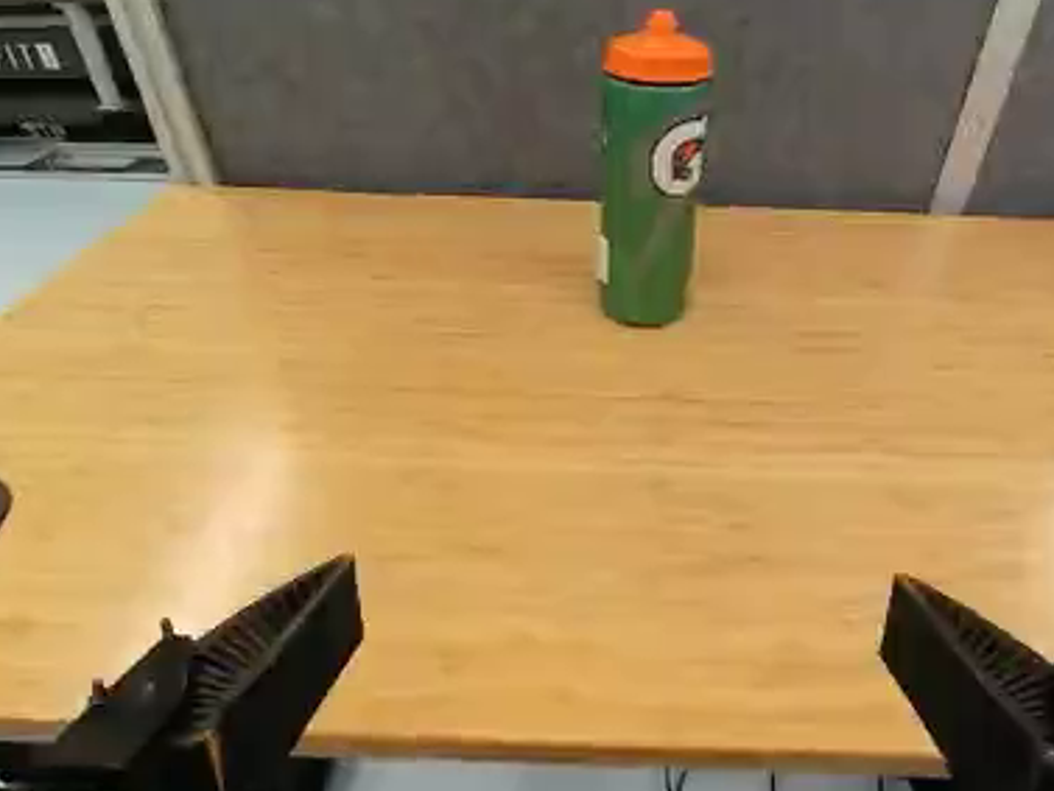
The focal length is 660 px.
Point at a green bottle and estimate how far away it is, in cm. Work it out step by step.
Position in the image: (661, 71)
Edges: (640, 325), (662, 10)
Span in pixels = √((662 - 640)² + (325 - 10)²) = 316 px
Real span ≈ 21.6 cm
Depth = focal length × real span / span in pixels = 660 × 21.6 / 316 = 45.1 cm
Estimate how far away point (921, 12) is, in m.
0.643
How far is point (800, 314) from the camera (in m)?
0.568
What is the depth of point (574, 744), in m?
0.285
